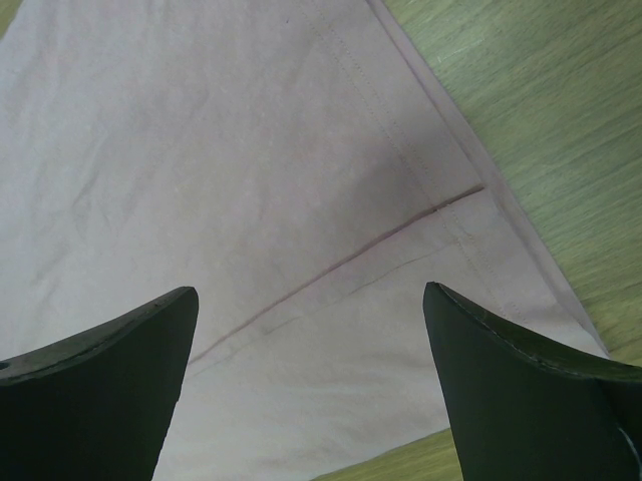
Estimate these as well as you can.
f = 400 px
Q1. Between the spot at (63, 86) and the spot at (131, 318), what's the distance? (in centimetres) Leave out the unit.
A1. 19.3

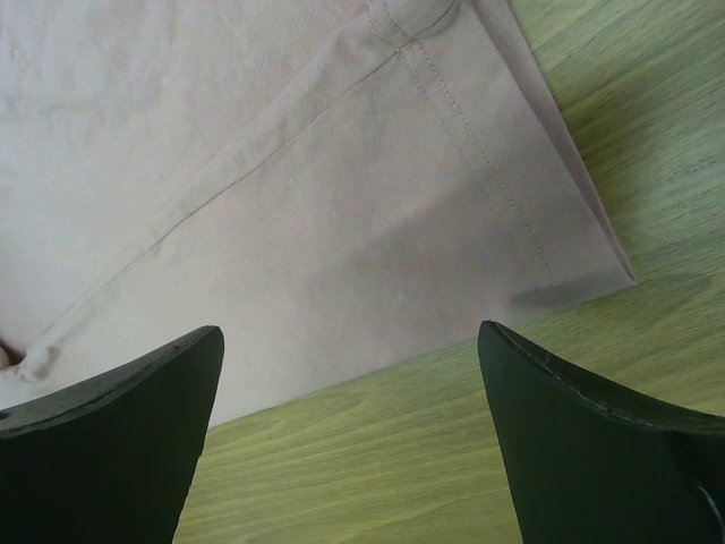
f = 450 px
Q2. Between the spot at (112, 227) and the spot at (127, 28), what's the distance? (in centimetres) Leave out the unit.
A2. 10.7

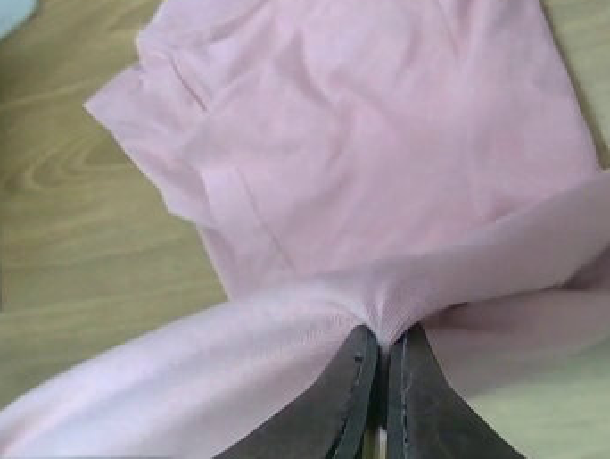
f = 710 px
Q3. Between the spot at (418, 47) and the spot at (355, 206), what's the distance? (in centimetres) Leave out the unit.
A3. 8.7

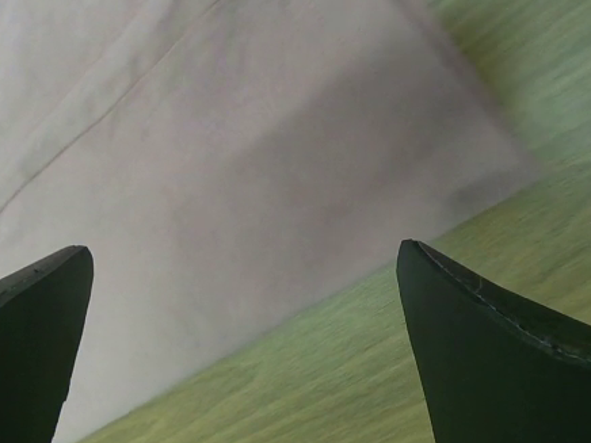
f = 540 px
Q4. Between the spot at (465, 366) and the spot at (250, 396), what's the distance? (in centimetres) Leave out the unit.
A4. 14.3

